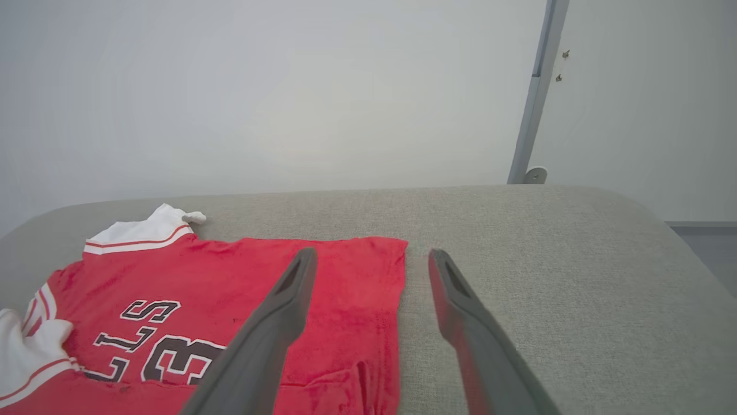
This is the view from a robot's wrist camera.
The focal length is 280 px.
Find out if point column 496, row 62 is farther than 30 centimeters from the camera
yep
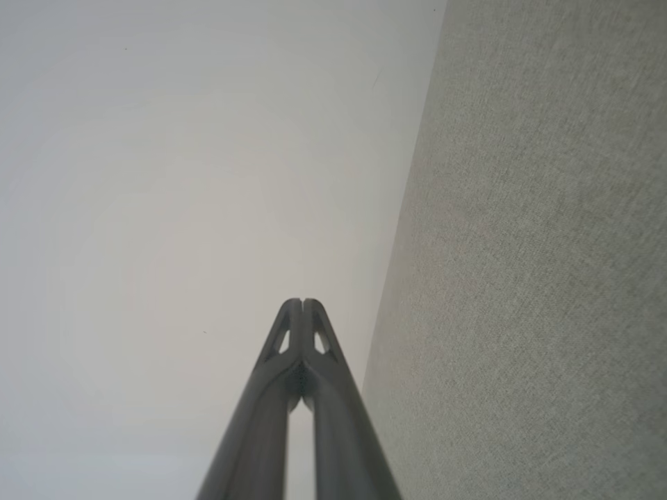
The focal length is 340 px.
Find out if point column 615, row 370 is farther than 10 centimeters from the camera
yep
